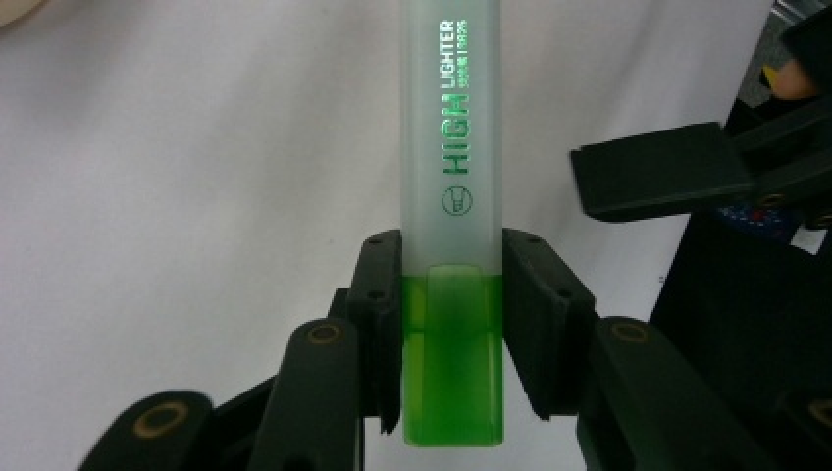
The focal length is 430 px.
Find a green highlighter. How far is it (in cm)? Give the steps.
Location: (452, 201)
Endpoints: (403, 223), (501, 223)
Apparent size = 501 − 403 = 98 px
Physical size ≈ 2.0 cm
Depth = focal length × physical size / apparent size = 430 × 2.0 / 98 = 8.8 cm
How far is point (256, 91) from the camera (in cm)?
16.5
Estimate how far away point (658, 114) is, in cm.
19.9
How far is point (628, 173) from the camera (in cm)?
12.1
